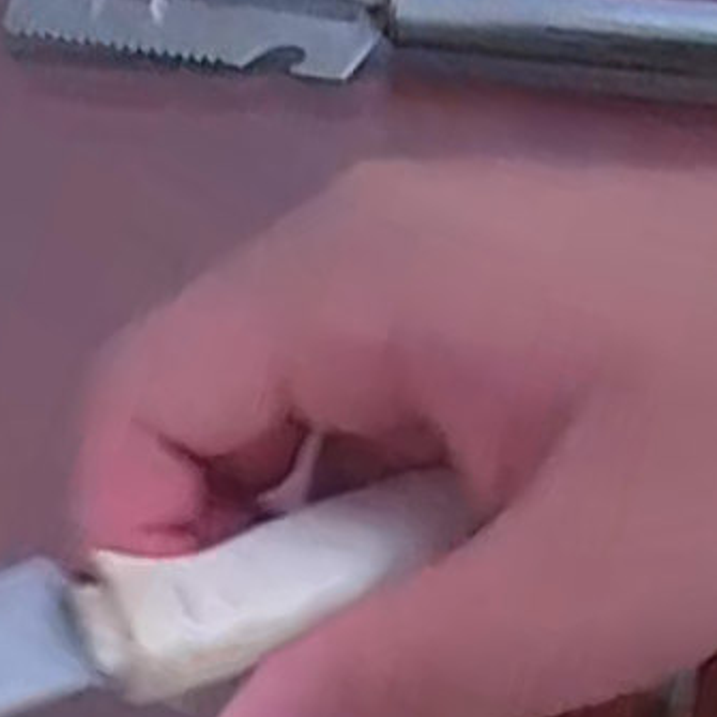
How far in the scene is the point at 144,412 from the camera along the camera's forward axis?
0.19 m

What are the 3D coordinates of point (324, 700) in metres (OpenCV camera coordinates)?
(-0.004, 0.040, 0.173)

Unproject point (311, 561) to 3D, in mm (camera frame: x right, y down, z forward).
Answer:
(-6, 26, 195)

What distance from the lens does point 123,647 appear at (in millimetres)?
175

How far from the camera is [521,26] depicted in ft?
1.25

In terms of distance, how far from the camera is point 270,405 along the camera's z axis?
0.19 meters

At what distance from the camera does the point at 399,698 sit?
172 millimetres

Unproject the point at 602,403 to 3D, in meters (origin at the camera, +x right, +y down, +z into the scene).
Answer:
(0.029, 0.005, 0.178)

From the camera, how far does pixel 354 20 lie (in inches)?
15.44

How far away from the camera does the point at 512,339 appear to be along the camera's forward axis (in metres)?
0.18

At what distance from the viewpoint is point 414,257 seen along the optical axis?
0.18 m

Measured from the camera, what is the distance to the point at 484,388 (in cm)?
18.0
